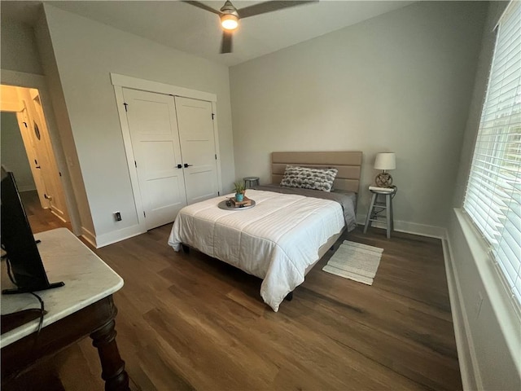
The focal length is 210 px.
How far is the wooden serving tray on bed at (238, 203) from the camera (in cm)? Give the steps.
Edges: (226, 203), (253, 201)
Physical size ≈ 29.3 cm
Size in pixels = √((253 − 226)² + (203 − 201)²) = 27 px
Distance from the camera = focal length × physical size / size in pixels = 210 × 29.3 / 27 = 227.9 cm
